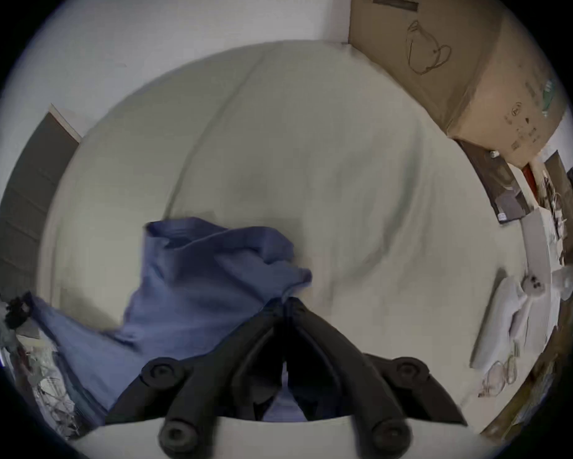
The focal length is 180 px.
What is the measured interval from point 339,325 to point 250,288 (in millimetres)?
75

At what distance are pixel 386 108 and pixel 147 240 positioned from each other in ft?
1.18

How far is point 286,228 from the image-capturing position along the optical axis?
14.5 cm

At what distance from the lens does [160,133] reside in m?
0.22

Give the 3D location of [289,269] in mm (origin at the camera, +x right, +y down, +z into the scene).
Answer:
(2, 31, 133)

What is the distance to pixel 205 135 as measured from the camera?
0.20 metres

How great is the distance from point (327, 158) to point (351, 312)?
144 mm

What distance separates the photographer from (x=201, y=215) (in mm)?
156

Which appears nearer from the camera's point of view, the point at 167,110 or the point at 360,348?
the point at 360,348

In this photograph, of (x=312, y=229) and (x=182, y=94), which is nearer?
(x=312, y=229)

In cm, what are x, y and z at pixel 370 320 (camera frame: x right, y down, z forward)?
(6.7, 7.2, 11.7)

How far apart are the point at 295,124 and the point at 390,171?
12.1 centimetres

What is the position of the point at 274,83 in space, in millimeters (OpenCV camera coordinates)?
(-19, -247, 232)

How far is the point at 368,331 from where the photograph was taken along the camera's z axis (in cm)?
11.4

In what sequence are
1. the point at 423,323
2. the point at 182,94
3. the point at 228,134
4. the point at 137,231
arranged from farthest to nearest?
the point at 182,94
the point at 228,134
the point at 137,231
the point at 423,323

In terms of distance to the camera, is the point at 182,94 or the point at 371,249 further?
the point at 182,94

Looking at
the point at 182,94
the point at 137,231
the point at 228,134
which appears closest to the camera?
the point at 137,231

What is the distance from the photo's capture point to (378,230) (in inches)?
5.48

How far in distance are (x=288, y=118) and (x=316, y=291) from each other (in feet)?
0.65

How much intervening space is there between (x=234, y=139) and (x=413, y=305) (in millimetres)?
252

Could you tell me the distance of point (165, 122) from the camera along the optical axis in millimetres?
229

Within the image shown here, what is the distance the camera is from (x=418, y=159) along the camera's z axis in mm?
162

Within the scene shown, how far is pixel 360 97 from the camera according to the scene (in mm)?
208
